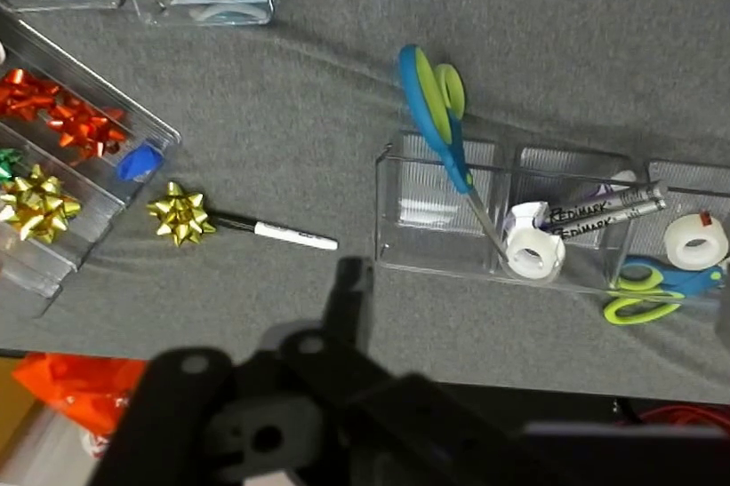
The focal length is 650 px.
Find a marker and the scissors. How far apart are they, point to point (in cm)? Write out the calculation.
Marker: pixel (227, 220), depth ≈ 68.2 cm
Scissors: pixel (432, 84), depth ≈ 49.7 cm
Gap in the image plane ≈ 23.9 cm
Depth gap = 68.2 - 49.7 = 18.5 cm
Total distance = sqrt(gap in the image plane^2 + depth gap^2) = sqrt(23.9^2 + 18.5^2) = 30.2 cm
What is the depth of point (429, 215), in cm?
64.2
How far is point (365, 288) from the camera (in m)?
0.142
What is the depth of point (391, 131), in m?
0.591
